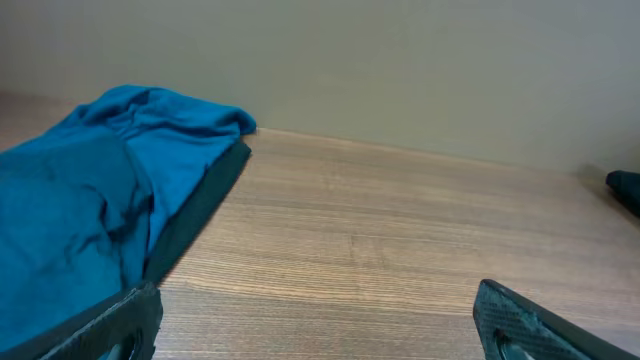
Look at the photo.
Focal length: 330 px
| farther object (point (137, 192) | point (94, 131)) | Point (94, 131) |
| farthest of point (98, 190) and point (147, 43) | Point (147, 43) |
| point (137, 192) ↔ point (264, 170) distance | 0.18 metres |
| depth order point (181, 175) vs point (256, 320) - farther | Point (181, 175) |
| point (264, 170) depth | 0.48 metres |
